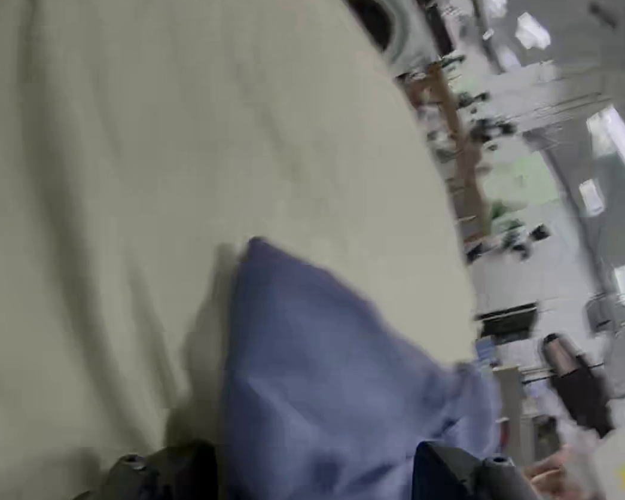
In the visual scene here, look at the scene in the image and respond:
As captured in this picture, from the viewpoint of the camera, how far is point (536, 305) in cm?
482.7

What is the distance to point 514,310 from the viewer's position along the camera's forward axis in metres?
4.952

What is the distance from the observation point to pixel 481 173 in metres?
4.617

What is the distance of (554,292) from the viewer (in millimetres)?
4781

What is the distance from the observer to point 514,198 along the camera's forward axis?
477.4 cm

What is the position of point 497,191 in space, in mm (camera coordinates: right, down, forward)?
(2972, -1013, 4971)

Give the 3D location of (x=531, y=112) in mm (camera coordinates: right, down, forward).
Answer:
(4409, -2954, 5741)

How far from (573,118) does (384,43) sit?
7.192m

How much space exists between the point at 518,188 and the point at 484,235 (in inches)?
129.82

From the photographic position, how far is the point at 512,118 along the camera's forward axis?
5.937 m

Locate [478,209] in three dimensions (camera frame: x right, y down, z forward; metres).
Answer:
(1.094, -0.291, 2.097)

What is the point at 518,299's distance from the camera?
16.069ft

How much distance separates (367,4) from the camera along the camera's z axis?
109.8cm

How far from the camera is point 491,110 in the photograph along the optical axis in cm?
589.7
